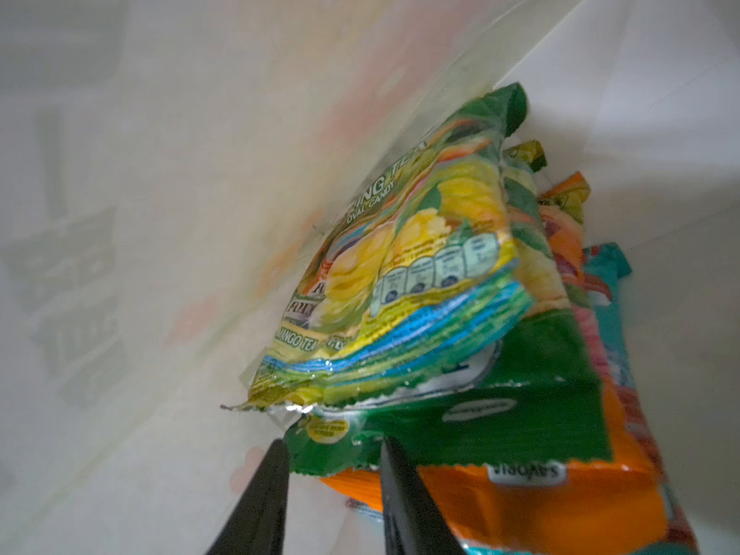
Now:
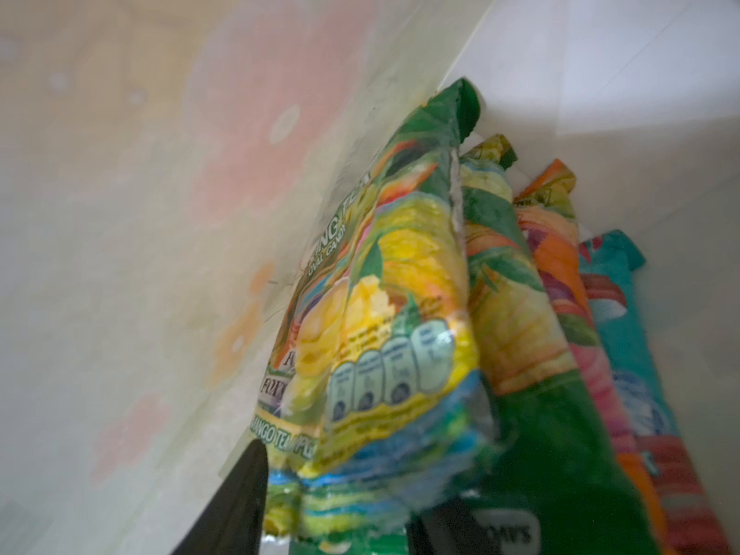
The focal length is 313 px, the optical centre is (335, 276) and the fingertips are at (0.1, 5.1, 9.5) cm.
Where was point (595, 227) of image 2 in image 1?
[595, 238]
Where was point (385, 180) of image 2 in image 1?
[445, 145]
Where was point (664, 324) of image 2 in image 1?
[639, 320]
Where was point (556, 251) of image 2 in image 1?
[567, 241]
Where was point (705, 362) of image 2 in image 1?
[667, 355]
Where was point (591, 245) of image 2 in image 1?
[590, 251]
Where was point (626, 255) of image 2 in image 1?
[617, 264]
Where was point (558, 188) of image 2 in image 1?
[574, 196]
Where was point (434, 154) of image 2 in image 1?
[489, 133]
